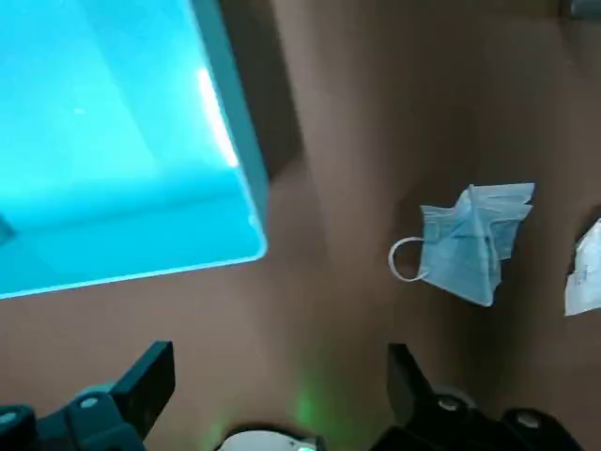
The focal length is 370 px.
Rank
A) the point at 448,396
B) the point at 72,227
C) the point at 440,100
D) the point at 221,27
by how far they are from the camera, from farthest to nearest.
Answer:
the point at 72,227, the point at 440,100, the point at 221,27, the point at 448,396

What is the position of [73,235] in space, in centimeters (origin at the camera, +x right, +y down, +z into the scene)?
(-23.4, 0.5, 37.1)

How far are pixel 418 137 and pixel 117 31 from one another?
266 millimetres

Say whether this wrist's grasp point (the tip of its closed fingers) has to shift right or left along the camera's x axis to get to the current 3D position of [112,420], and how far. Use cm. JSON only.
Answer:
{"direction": "left", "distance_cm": 3.7}

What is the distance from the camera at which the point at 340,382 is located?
20.72 inches

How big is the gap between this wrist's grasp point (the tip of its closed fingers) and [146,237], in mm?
229

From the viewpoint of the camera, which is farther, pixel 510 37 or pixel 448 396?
pixel 510 37

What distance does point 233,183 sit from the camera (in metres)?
0.357

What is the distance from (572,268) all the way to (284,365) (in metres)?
0.373

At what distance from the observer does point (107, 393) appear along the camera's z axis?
106 mm

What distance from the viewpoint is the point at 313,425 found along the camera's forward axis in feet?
1.929

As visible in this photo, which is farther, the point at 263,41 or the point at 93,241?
the point at 93,241

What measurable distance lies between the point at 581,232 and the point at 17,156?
573 mm

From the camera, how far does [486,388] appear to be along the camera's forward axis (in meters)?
0.521

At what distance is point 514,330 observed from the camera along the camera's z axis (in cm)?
45.7

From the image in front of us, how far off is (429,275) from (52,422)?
14.30 inches

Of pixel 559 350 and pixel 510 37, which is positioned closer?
pixel 510 37

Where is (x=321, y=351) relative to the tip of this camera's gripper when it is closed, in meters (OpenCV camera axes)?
(0.035, 0.113, 0.335)

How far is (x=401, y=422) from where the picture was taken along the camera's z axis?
112 mm

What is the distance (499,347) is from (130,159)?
494 millimetres

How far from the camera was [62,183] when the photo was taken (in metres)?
0.363

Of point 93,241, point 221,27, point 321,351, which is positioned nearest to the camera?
point 221,27

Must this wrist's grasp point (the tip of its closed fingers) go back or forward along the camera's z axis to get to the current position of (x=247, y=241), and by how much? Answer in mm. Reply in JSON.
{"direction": "forward", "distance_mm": 139}

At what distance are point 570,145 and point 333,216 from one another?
0.739 feet

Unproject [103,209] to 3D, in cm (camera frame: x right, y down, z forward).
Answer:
(-20.7, -2.2, 37.8)

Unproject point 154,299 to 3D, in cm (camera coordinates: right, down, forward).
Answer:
(-18.2, 8.5, 44.8)

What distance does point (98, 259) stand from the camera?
0.324 m
